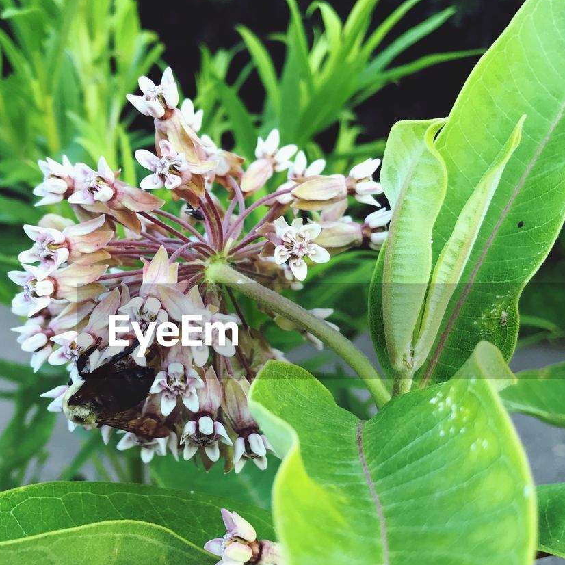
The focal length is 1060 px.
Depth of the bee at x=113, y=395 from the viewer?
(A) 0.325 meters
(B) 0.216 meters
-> B
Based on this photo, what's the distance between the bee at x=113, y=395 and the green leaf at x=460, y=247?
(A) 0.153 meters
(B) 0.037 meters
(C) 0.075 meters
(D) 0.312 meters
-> C
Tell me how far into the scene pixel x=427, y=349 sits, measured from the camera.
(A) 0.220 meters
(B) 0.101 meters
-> A
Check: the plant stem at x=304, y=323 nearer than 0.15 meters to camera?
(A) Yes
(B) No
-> B
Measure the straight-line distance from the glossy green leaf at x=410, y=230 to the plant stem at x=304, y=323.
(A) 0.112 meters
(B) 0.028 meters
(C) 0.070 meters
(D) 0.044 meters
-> B
